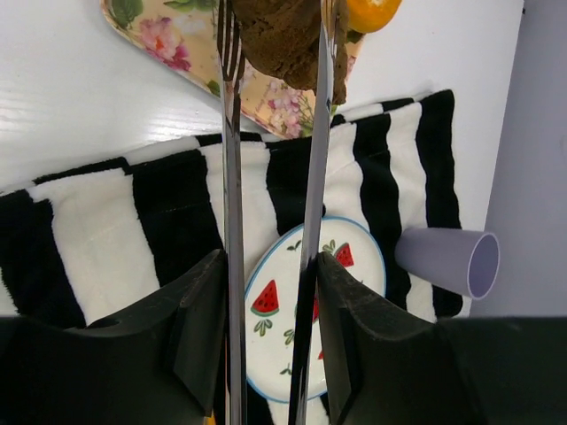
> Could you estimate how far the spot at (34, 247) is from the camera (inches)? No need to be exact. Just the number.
9
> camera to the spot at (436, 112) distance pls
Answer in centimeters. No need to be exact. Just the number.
43
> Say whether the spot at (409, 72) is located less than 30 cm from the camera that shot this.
No
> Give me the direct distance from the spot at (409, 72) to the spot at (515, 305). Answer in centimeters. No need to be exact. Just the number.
49
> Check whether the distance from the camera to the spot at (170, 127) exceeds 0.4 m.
No
